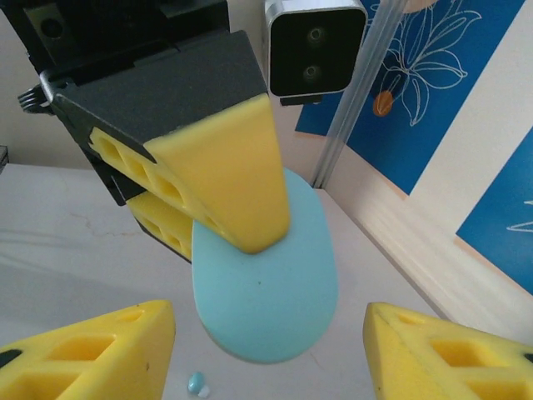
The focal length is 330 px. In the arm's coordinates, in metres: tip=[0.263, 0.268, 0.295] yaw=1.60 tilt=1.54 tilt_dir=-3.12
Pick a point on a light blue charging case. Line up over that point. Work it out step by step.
Light blue charging case: pixel (266, 309)
Going straight down, the gripper lands at: (269, 317)
Error right in the image: about -0.003 m
Error up in the image: about -0.004 m
Image right, in the arm's axes = (cos(yaw), sin(yaw)) = (cos(1.60), sin(1.60)) = (-0.029, 1.000)
Image up, in the arm's axes = (-sin(yaw), cos(yaw)) = (-1.000, -0.029)
Move = error right * image right + error up * image up = -0.003 * (-0.029, 1.000) + (-0.004) * (-1.000, -0.029) = (0.004, -0.003) m
Goal = tip + move = (0.263, 0.268) + (0.004, -0.003) = (0.267, 0.265) m
Distance to move = sqrt(0.004^2 + (-0.003)^2) = 0.005 m
Lined up before the move (within 0.02 m)? 0.005 < 0.02, so yes
